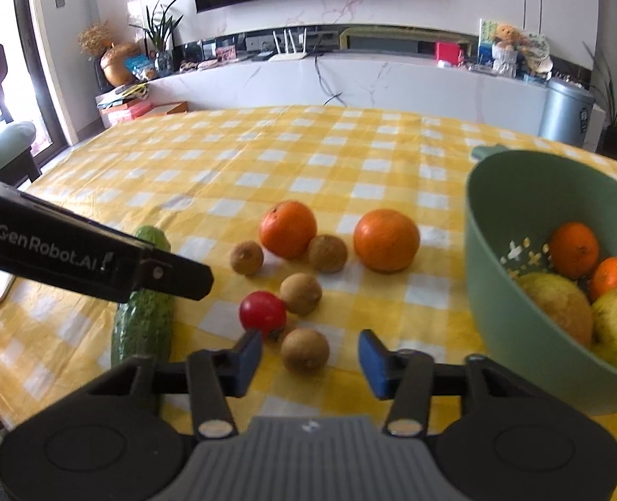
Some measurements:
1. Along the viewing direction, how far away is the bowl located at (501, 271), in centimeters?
roughly 11.2 centimeters
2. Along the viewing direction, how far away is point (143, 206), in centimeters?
roughly 32.8 centimeters
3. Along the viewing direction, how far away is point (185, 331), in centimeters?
roughly 20.3 centimeters
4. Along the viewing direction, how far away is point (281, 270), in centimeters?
roughly 23.8 centimeters
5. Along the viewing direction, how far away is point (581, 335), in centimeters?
roughly 10.8 centimeters
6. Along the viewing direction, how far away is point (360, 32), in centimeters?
roughly 153.6 centimeters
